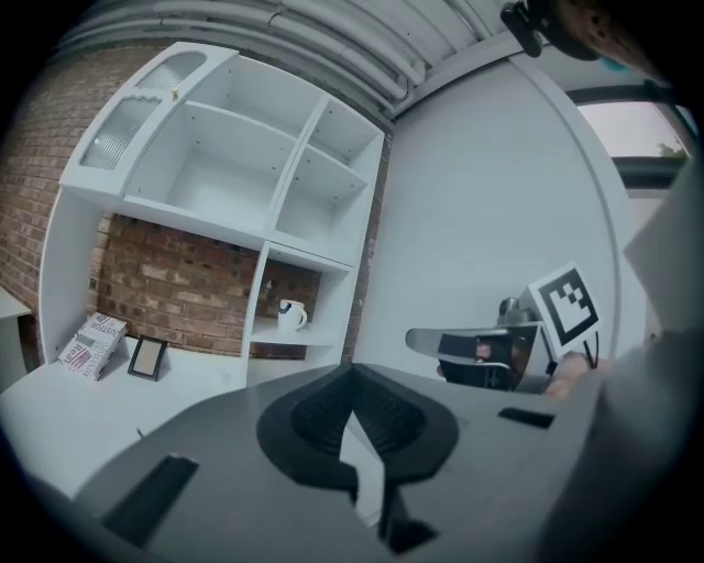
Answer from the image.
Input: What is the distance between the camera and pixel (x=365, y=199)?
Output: Approximately 57.0 cm
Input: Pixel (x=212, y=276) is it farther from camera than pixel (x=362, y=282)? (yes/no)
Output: No
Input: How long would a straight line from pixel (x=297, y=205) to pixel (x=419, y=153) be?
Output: Approximately 85.5 cm
